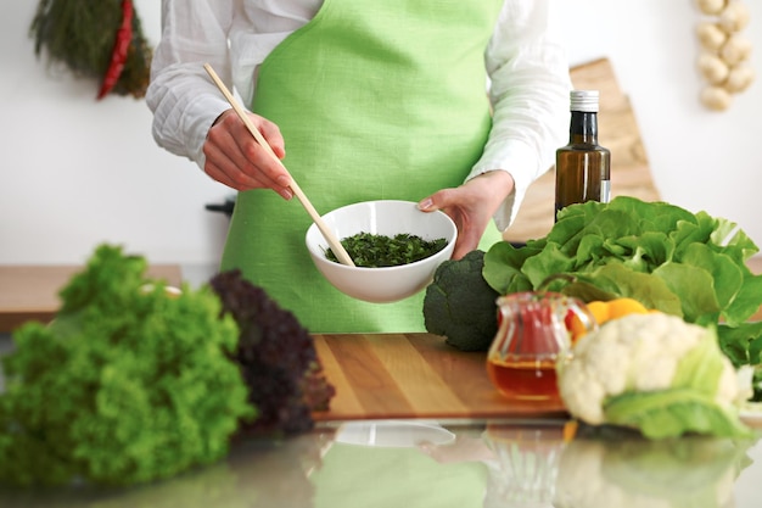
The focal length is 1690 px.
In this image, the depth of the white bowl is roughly 1.84m.
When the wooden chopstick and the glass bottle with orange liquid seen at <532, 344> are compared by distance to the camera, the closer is the glass bottle with orange liquid.
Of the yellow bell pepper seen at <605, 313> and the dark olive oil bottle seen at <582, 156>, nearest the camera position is the yellow bell pepper.
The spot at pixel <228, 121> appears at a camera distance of 1.84m.
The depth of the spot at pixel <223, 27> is 2.00m.
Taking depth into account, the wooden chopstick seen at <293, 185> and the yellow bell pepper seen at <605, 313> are 0.43m apart.
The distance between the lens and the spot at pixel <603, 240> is 1.58m.
